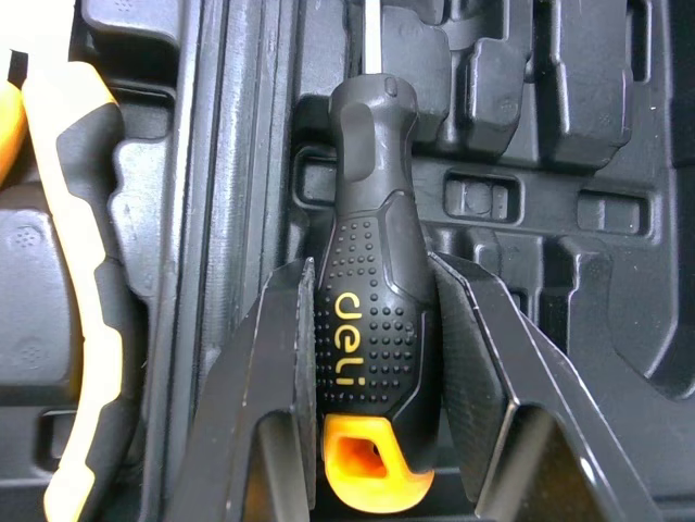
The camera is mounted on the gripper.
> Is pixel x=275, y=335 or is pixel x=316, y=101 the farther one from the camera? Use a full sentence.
Between pixel x=275, y=335 and pixel x=316, y=101, the object deeper in the scene is pixel x=316, y=101.
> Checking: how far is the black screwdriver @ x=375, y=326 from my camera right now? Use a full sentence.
The range from the camera to the black screwdriver @ x=375, y=326 is 0.076 meters.
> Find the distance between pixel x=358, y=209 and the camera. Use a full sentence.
The camera is separated from pixel x=358, y=209 by 0.083 meters.
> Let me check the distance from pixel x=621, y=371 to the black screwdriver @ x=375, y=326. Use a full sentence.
A string stretched from pixel x=621, y=371 to the black screwdriver @ x=375, y=326 would measure 0.085 meters.
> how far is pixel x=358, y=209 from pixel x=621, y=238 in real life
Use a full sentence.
The segment joining pixel x=621, y=238 and pixel x=358, y=209 has a length of 0.095 meters.
